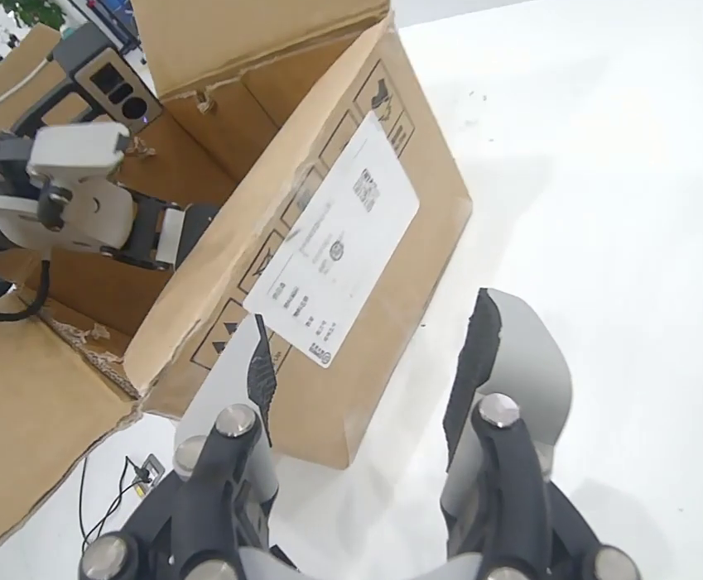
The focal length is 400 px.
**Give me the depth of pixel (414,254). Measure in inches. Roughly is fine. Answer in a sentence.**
The distance from the camera to pixel (414,254) is 11 inches.

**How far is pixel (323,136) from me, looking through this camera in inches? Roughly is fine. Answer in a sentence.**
As far as I can tell, pixel (323,136) is 8 inches from the camera.

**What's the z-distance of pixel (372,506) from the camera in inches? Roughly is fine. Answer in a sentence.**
Pixel (372,506) lies at roughly 10 inches from the camera.

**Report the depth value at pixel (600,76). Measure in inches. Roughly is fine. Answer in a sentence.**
The camera sees pixel (600,76) at a depth of 13 inches.

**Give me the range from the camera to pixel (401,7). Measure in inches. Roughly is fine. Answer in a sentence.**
The distance from the camera to pixel (401,7) is 82 inches.

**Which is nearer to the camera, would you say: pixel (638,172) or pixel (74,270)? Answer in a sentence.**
Comparing how far pixel (638,172) and pixel (74,270) are from the camera, the nearer is pixel (638,172).

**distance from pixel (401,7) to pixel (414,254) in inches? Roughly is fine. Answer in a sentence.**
Taking depth into account, pixel (401,7) and pixel (414,254) are 91 inches apart.

